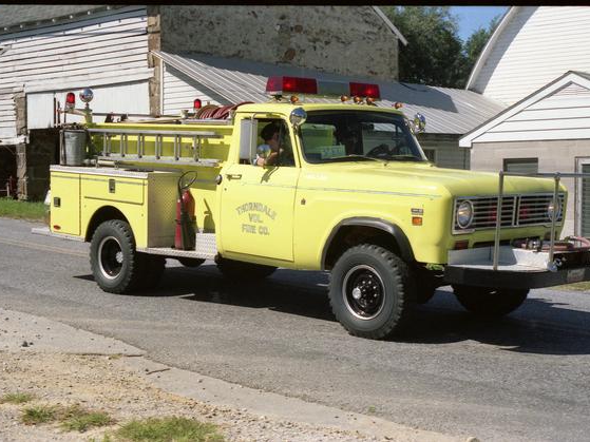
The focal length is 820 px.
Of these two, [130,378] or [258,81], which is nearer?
[130,378]

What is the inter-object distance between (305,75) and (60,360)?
19707mm

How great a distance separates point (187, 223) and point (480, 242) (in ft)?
12.0

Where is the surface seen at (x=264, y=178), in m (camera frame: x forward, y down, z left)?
(8.48, -0.44, 0.32)

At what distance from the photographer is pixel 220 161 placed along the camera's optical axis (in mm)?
9224

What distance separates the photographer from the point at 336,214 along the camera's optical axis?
25.5ft

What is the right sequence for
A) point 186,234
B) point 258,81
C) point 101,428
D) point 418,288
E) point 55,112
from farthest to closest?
1. point 258,81
2. point 55,112
3. point 186,234
4. point 418,288
5. point 101,428

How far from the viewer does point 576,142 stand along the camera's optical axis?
15718 millimetres

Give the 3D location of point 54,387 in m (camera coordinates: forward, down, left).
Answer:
(5.75, 1.16, 1.68)

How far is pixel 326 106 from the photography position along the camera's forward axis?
28.4 ft

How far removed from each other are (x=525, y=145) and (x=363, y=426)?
12673 millimetres

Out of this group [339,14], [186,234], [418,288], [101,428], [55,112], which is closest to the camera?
[101,428]

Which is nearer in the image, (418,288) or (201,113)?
(418,288)

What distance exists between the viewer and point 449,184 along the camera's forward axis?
706 centimetres

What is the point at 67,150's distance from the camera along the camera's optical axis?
11.0 m

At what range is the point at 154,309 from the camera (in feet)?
30.1

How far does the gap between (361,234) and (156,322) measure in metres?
2.30

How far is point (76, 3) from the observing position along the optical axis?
209 centimetres

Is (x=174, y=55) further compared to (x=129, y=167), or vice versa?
(x=174, y=55)

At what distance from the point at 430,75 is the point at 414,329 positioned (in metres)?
42.6

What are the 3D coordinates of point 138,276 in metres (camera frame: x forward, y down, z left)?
(9.98, 0.68, 1.90)

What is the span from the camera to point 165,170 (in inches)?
396

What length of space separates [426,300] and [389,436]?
358 cm
